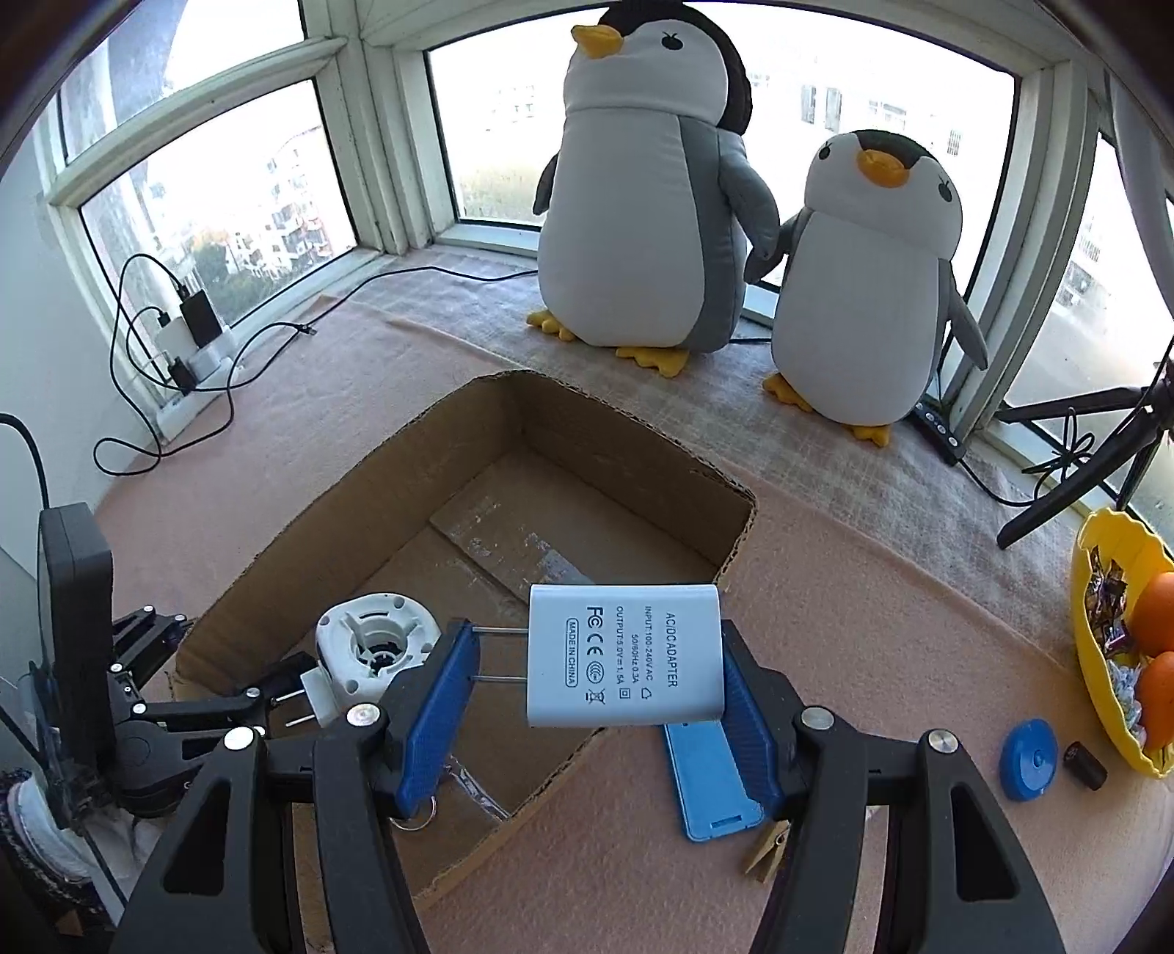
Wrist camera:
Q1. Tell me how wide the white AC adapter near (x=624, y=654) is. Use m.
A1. About 0.046 metres

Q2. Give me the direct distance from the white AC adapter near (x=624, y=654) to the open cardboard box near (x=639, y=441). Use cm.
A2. About 13.4 centimetres

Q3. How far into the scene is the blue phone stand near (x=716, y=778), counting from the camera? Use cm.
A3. About 16.9 centimetres

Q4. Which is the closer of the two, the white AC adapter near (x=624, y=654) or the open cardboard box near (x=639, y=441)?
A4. The white AC adapter

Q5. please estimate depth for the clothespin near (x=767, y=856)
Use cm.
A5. About 14.2 centimetres

